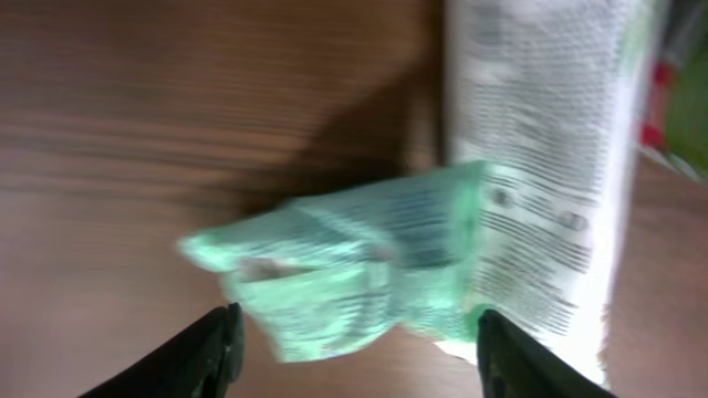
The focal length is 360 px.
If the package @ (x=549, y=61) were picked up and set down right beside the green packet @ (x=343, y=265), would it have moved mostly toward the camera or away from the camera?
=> Away from the camera.
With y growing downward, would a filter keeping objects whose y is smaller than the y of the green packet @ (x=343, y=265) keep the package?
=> Yes.
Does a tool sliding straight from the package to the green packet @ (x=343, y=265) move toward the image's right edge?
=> No.
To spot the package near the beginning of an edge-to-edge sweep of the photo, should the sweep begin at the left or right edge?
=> Right.
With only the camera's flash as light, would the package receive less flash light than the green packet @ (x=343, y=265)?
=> No.
